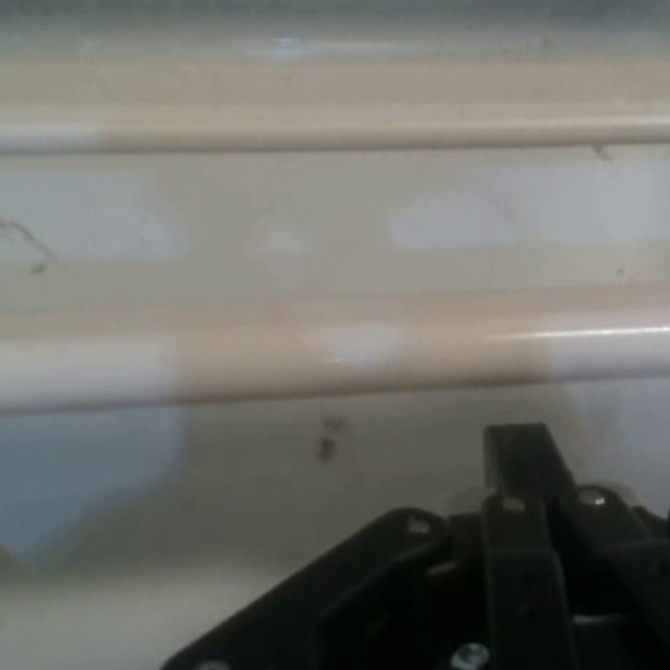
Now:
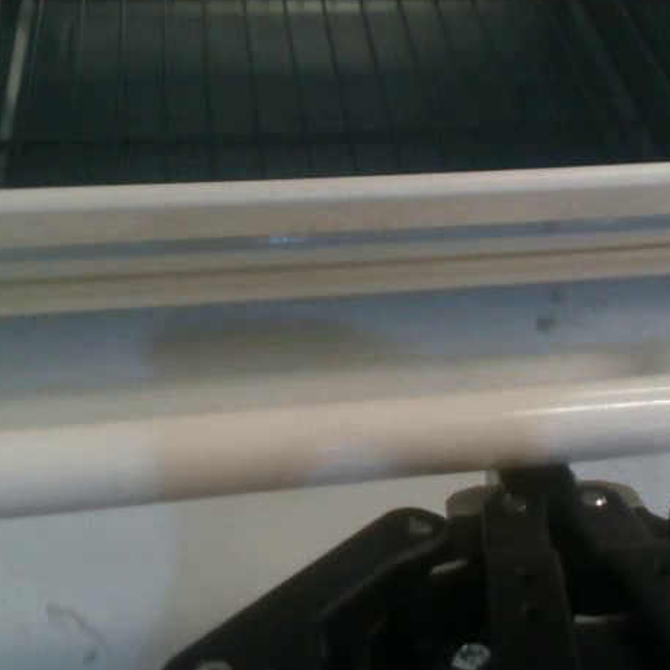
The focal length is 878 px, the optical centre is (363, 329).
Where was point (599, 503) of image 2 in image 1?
on the gripper
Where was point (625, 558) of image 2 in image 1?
on the gripper
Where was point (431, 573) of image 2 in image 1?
moved
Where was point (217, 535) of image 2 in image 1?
[180, 169]
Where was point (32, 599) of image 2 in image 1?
out of view
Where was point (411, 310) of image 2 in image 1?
out of view
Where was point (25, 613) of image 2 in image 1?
out of view
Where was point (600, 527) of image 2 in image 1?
on the gripper
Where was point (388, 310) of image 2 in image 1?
out of view
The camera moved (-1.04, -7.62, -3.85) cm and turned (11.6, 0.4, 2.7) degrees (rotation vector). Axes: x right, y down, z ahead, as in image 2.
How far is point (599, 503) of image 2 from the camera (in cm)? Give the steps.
In image 1: it moves with the camera, so can't triangulate
Depth by eye: about 13.7 cm
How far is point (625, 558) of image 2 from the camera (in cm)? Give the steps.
In image 1: it moves with the camera, so can't triangulate
Depth by eye: about 11.6 cm
